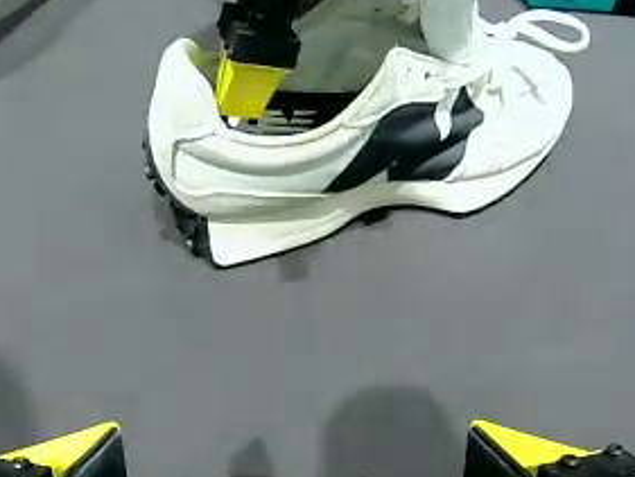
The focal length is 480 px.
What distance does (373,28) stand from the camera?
253 mm

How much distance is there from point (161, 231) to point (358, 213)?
0.124 m

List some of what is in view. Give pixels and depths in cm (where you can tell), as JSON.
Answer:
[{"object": "laces", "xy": [538, 32]}, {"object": "dark counter", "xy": [84, 308], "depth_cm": 26.7}, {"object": "shoe", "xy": [353, 136], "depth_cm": 22.4}]

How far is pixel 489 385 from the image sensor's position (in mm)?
246

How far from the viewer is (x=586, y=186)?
31.5cm

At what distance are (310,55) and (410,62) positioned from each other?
0.236ft

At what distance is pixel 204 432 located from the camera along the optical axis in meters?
0.233

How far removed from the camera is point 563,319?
0.265m

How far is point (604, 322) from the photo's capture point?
26.3 cm

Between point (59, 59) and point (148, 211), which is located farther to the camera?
point (59, 59)

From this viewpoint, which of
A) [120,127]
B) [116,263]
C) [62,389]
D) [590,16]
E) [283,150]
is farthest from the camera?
[590,16]

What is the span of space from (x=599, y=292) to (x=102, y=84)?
412 millimetres

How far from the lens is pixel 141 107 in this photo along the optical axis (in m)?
0.349

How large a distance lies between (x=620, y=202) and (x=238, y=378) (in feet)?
0.973

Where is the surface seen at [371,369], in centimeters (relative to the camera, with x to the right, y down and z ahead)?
(3.0, 7.0, 25.2)

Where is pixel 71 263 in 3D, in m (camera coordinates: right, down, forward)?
(-0.159, 0.015, 0.282)

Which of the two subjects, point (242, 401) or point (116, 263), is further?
point (116, 263)

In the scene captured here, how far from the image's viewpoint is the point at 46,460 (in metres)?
0.074
